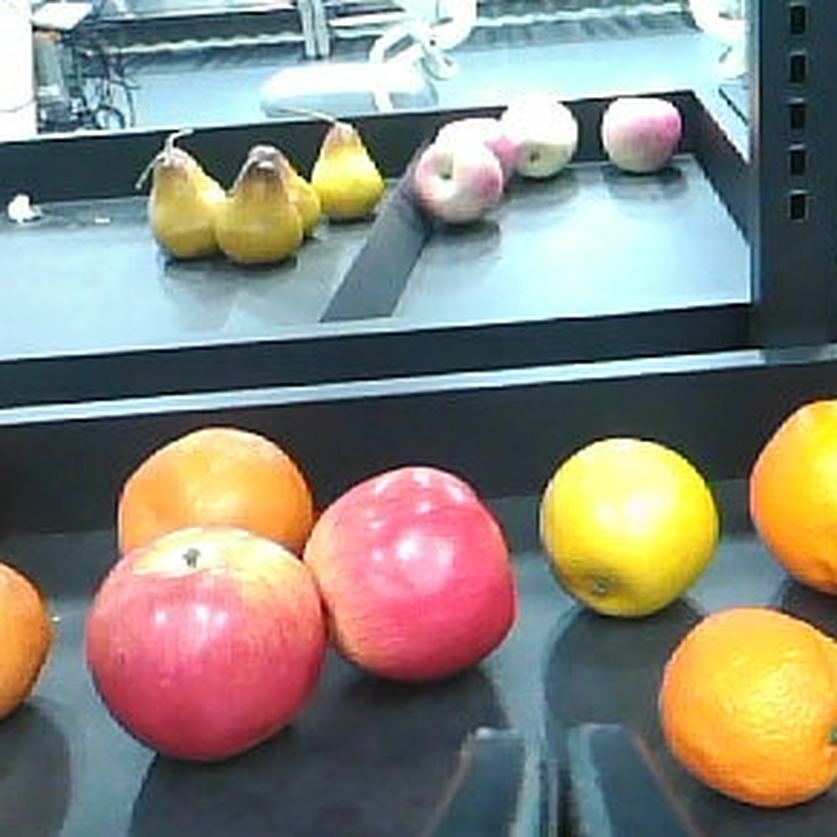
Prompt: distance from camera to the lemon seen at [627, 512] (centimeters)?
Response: 65.6 cm

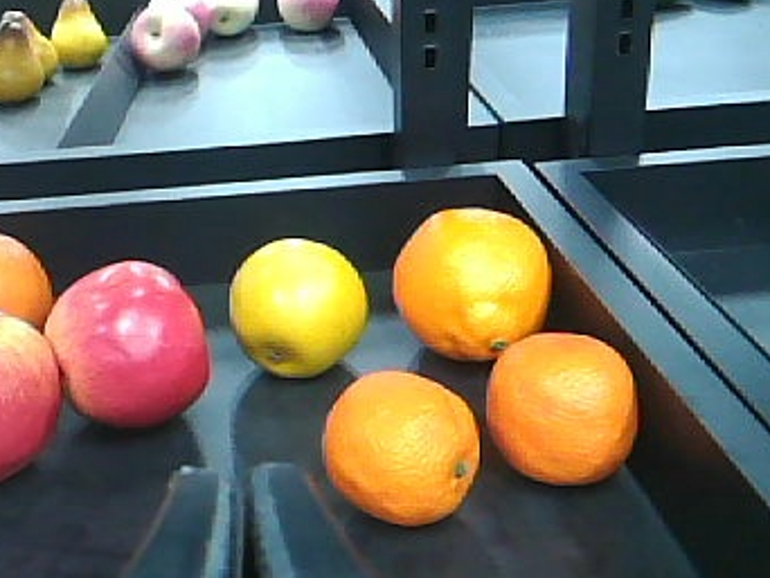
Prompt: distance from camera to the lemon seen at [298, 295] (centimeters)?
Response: 65.5 cm

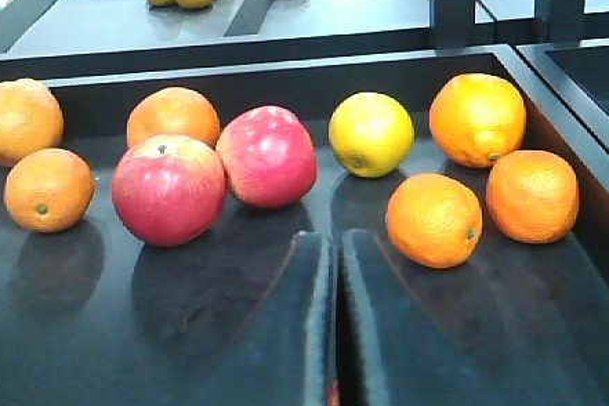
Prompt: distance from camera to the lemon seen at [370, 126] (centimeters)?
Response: 65.7 cm

